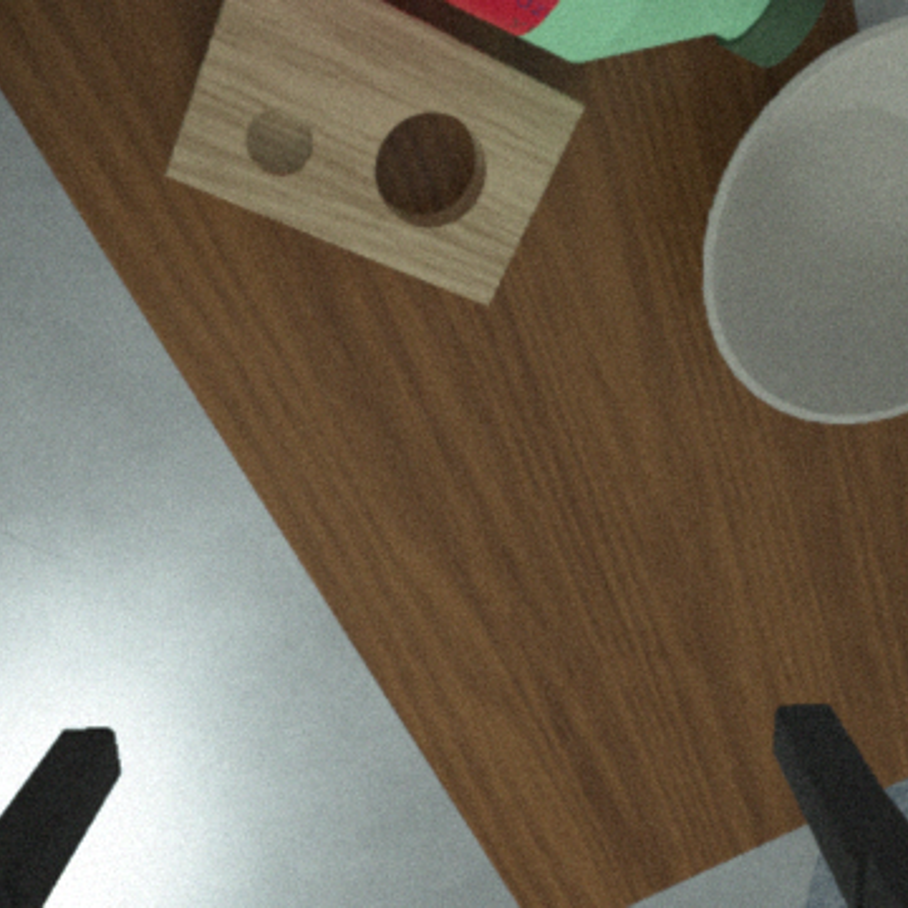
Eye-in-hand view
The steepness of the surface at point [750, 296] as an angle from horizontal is 40°.
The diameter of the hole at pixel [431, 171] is 3.2 centimetres.
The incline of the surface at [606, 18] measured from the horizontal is 44°.
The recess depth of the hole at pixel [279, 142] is 0.6 centimetres.
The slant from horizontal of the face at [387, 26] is 0°.
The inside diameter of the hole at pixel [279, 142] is 1.8 centimetres.
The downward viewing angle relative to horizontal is 60°.
